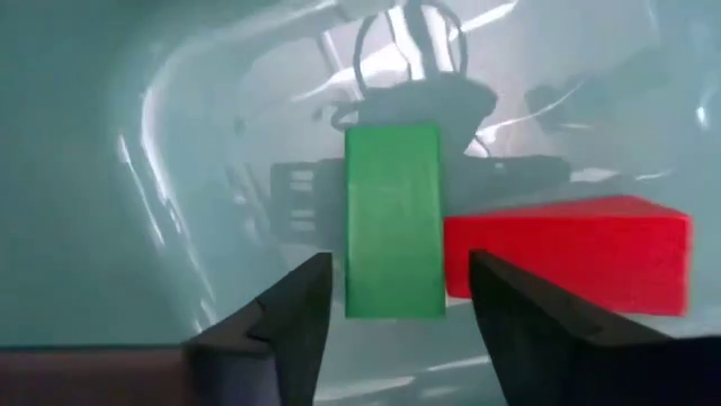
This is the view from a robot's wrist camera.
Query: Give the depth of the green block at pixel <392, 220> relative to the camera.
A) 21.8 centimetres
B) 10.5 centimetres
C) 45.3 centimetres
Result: B)
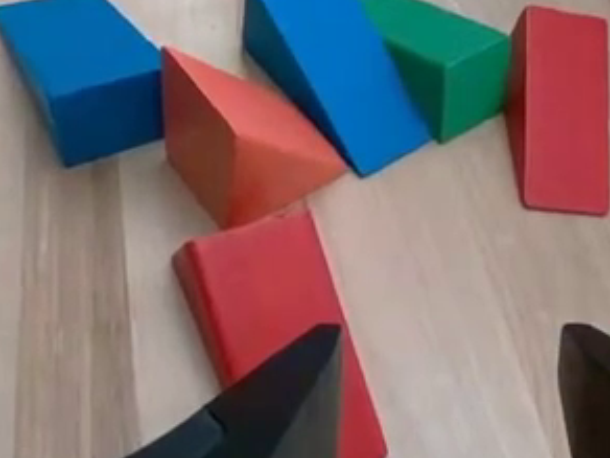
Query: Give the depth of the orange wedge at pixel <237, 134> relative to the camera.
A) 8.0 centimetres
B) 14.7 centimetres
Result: B)
